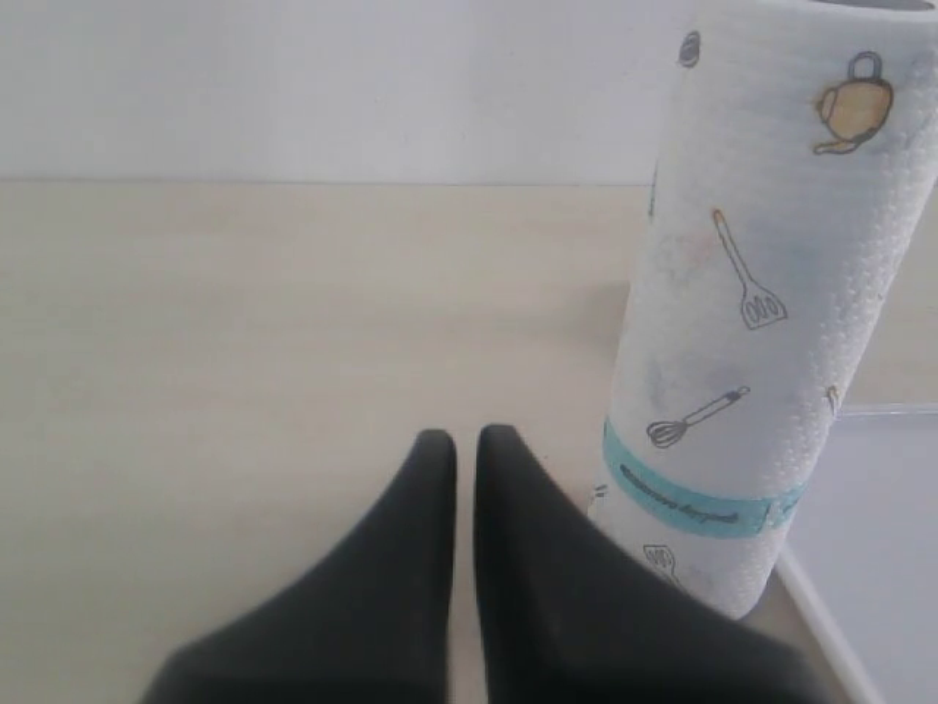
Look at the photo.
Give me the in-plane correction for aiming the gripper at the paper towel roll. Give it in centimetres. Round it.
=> right by 9, then up by 0
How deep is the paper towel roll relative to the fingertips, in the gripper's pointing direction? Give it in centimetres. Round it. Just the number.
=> 10
